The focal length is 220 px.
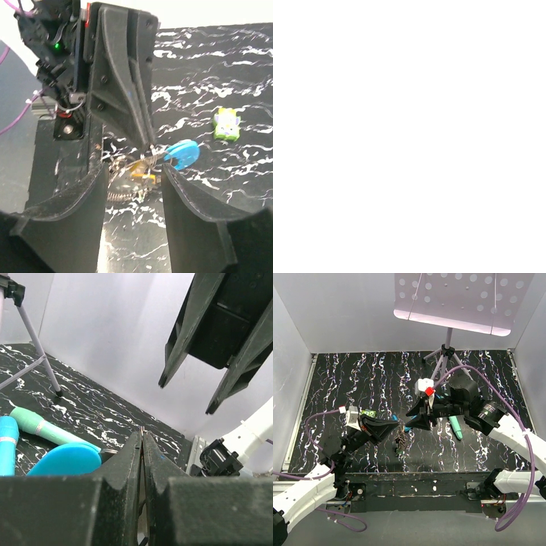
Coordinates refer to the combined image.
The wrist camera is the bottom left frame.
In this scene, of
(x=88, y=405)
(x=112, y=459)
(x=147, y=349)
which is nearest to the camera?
(x=112, y=459)

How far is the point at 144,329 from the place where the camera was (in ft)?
2.499

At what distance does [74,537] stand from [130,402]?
32.60 inches

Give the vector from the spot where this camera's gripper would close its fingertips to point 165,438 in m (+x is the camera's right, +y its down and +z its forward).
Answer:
(0.090, 0.076, 0.573)

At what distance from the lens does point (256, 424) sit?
46.8 cm

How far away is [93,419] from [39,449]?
0.199 metres

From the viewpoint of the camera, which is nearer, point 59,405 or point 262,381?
point 59,405

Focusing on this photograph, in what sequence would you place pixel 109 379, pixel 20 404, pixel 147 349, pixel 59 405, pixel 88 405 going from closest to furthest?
1. pixel 20 404
2. pixel 59 405
3. pixel 88 405
4. pixel 147 349
5. pixel 109 379

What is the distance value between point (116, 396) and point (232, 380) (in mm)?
685

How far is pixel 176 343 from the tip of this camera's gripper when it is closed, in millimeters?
74

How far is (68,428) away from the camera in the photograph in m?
0.554

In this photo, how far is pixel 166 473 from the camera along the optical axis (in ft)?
0.265

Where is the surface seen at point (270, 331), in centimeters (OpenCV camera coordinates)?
(9.4, -5.4, 15.1)

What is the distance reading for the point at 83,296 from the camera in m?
0.802

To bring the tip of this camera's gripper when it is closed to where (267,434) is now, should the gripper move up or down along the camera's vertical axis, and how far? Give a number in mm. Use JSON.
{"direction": "down", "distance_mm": 34}

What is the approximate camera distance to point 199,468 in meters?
0.638

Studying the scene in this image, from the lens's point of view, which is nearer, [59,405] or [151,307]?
[59,405]

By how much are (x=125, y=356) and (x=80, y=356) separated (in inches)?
7.53

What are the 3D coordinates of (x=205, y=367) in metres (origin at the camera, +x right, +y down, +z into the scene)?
(0.231, -0.138, 0.730)

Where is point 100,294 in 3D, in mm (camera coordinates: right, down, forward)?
(-123, -400, 777)

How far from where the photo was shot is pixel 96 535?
3.4cm

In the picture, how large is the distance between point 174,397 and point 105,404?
247 millimetres

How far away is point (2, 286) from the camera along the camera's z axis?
35.8cm

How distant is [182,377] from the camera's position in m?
0.767

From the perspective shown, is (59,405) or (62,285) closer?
(59,405)

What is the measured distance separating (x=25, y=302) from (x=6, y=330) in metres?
0.116

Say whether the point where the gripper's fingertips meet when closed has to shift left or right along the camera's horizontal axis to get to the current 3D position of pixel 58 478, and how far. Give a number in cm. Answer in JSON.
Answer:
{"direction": "left", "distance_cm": 1.6}
